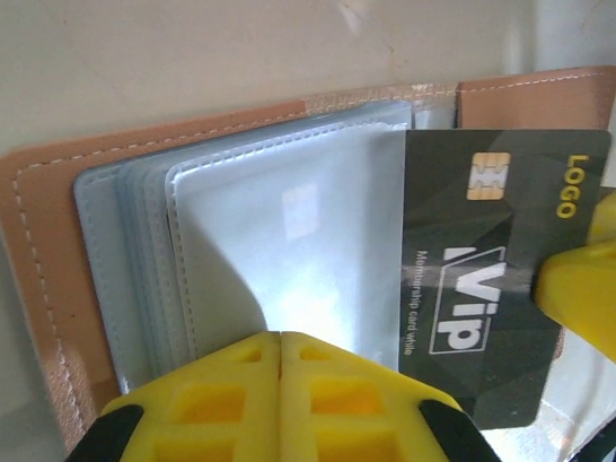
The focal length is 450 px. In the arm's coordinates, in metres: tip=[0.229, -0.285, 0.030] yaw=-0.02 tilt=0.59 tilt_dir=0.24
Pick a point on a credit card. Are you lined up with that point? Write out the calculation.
Credit card: pixel (487, 270)
Going straight down, the gripper lands at: (250, 325)
Offset right in the image ~ 0.054 m
Offset up in the image ~ 0.009 m
Image right, in the arm's axes = (cos(yaw), sin(yaw)) = (cos(-0.02), sin(-0.02)) = (1.000, -0.020)
Image up, in the arm's axes = (-sin(yaw), cos(yaw)) = (0.020, 1.000)
Move = offset right * image right + offset up * image up = 0.054 * (1.000, -0.020) + 0.009 * (0.020, 1.000) = (0.054, 0.008) m
New position = tip + move = (0.229, -0.285) + (0.054, 0.008) = (0.283, -0.277) m
Length of the move = sqrt(0.054**2 + 0.008**2) = 0.055 m
Lined up (within 0.02 m)? 0.055 >= 0.02, so no
